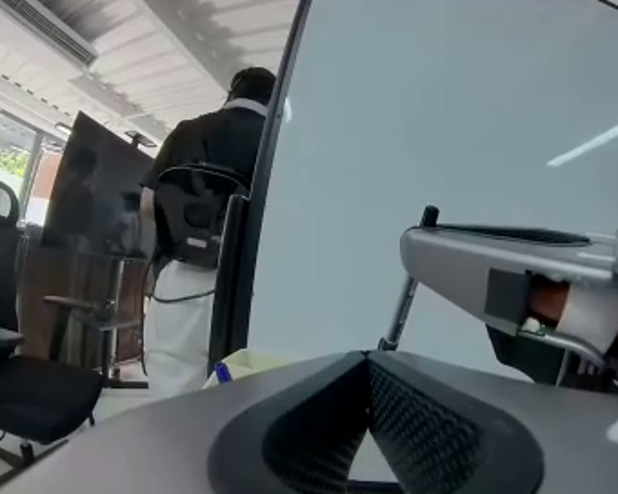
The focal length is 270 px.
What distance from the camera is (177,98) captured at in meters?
2.882

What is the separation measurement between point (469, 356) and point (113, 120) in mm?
4243

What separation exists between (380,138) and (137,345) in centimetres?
247.8

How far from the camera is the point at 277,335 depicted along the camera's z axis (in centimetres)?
29.5

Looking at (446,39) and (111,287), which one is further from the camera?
(111,287)

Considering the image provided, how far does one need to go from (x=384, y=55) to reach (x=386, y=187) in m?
0.199

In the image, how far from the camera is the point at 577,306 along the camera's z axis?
6.6 cm

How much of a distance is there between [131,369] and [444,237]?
2.589 meters

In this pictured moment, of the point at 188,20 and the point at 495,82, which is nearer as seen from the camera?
the point at 495,82

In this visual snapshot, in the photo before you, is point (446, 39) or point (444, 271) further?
point (446, 39)

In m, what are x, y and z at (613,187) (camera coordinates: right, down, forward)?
(0.403, -0.073, 0.226)

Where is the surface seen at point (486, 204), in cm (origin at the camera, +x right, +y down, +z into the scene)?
(19.9, -4.7, 26.6)

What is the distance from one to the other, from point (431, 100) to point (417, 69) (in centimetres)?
5.4

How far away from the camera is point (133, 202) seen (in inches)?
63.18

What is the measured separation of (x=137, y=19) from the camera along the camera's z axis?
67.58 inches

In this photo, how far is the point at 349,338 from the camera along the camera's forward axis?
281mm

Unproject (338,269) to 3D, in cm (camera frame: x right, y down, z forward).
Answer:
(3.1, 2.5, 29.2)

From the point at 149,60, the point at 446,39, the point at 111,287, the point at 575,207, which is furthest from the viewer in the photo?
the point at 149,60

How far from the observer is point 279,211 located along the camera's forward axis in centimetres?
31.2

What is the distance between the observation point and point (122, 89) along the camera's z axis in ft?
8.995

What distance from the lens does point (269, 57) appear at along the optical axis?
212.6cm

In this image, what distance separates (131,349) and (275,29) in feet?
8.928

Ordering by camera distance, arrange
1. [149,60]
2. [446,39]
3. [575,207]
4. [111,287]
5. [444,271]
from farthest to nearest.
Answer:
[149,60], [111,287], [446,39], [575,207], [444,271]
